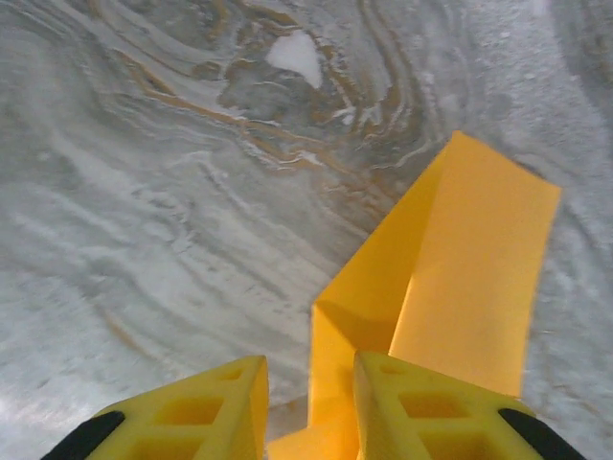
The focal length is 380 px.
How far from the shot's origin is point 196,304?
0.412 feet

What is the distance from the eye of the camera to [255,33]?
5.17 inches

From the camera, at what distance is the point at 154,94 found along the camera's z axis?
121mm

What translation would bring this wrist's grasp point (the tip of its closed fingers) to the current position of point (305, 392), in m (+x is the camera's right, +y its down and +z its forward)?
(-0.002, 0.025, 0.045)

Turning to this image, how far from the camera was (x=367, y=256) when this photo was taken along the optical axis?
14.2cm

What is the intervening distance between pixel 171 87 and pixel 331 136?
58 mm

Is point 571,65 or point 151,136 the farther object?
point 571,65

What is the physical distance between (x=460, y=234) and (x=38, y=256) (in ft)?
0.47

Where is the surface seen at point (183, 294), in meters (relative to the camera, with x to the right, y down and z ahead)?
(-0.041, 0.021, 0.124)

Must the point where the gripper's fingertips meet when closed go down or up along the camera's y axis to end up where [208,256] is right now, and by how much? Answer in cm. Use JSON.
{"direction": "up", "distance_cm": 2.7}

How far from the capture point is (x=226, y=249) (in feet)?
0.42

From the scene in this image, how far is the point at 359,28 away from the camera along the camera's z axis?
0.14 metres

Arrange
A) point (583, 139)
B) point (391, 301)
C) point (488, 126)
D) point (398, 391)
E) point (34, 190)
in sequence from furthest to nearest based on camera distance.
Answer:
point (583, 139) > point (488, 126) > point (391, 301) > point (34, 190) > point (398, 391)

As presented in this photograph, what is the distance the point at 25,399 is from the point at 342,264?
4.28 inches

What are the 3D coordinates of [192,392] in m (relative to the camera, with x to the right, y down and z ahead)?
(-0.022, 0.031, 0.072)

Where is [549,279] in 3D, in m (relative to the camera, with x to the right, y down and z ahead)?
(0.117, 0.024, 0.179)

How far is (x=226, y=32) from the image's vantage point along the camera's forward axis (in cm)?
12.8

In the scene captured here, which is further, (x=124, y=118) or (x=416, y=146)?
(x=416, y=146)

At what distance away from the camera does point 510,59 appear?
0.17 metres

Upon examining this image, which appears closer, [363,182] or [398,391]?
[398,391]

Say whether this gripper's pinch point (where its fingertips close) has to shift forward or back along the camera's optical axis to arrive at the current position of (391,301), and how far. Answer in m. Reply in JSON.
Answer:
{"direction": "forward", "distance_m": 0.041}

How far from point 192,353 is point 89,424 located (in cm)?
6.5

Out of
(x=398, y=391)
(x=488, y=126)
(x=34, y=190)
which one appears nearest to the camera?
(x=398, y=391)

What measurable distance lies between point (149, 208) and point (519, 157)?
0.527 ft

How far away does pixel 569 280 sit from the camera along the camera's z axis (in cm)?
18.4

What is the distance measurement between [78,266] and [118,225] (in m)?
0.02

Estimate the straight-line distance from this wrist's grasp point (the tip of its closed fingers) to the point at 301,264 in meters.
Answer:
0.05
